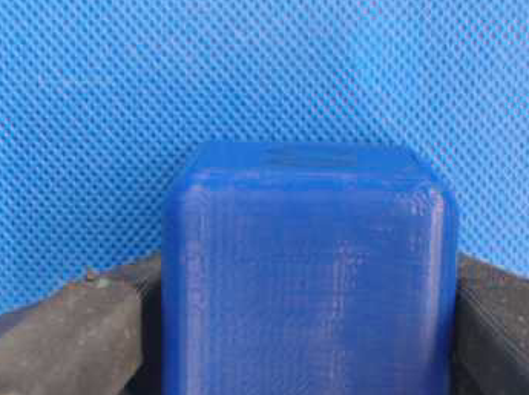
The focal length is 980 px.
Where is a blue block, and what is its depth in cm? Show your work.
Pixel: (310, 254)
Opposite edges: (162, 300), (452, 309)
Size in pixels = sqrt((452 - 162)^2 + (309 - 300)^2) = 290 px
Physical size ≈ 3.7 cm
Depth = focal length * physical size / size in pixels = 980 * 3.7 / 290 = 12.5 cm
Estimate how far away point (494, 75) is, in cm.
15.7
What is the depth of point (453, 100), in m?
0.158
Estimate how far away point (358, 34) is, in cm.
15.5
